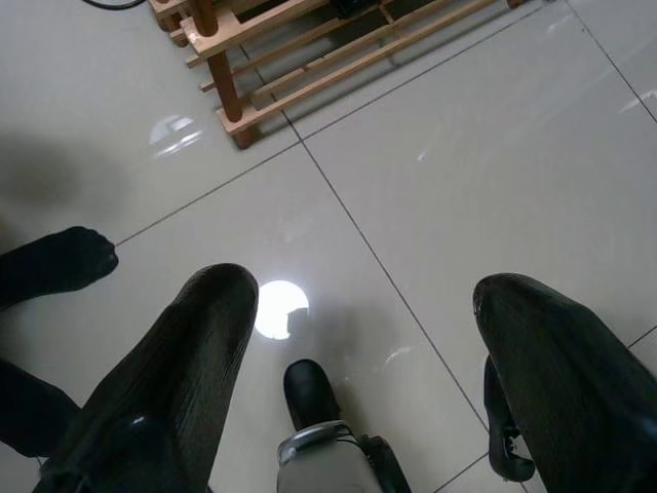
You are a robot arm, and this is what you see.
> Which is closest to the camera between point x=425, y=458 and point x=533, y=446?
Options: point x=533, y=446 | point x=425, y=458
point x=533, y=446
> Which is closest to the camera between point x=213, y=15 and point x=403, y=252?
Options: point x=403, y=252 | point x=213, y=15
point x=213, y=15
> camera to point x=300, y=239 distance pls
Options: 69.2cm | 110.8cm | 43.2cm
69.2cm
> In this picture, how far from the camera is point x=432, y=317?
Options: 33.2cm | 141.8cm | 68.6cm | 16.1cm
68.6cm
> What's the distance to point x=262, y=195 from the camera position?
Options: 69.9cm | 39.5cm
69.9cm
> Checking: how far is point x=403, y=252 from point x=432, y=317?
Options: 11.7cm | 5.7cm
11.7cm
